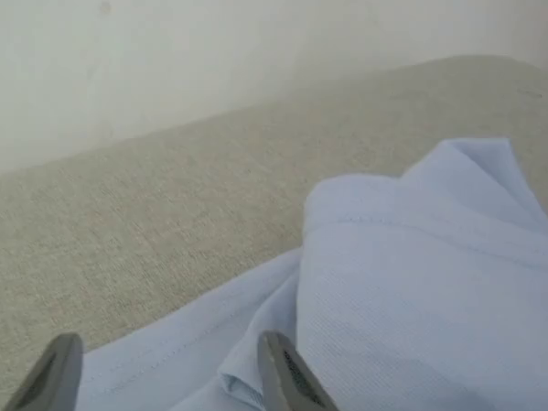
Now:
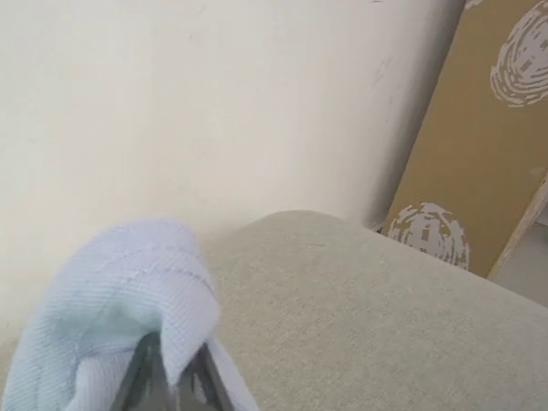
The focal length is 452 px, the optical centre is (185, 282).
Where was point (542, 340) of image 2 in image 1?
out of view
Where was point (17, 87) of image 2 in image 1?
out of view
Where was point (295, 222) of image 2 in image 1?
[499, 65]
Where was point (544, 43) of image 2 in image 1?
out of view
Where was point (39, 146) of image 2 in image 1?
out of view
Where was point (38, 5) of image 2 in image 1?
out of view
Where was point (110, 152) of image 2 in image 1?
out of view
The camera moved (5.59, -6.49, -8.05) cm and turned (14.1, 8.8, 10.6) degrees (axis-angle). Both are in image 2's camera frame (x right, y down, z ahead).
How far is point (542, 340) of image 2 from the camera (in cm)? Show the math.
In image 1: out of view, so can't triangulate
Depth ~ 42.4 cm
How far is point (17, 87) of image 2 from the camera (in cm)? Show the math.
In image 1: out of view, so can't triangulate
Depth ~ 40.3 cm
